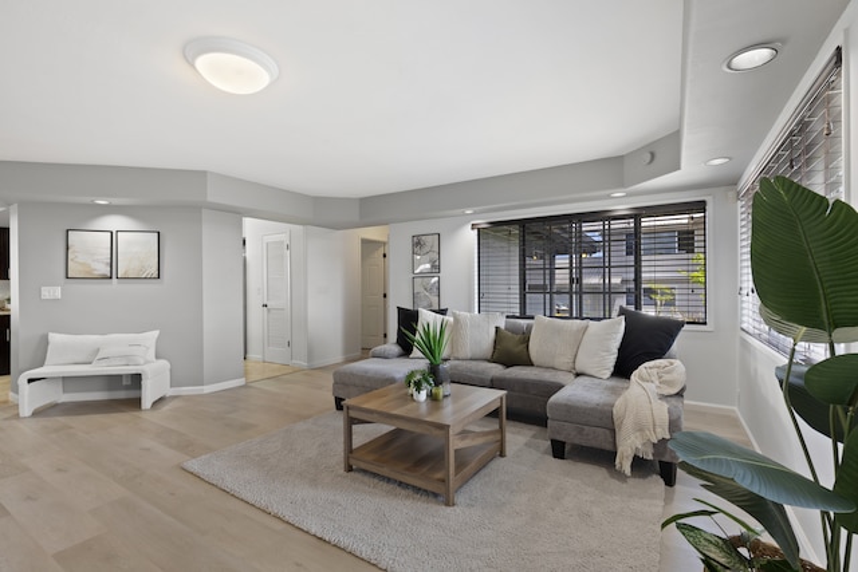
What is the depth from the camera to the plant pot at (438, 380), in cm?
290.8
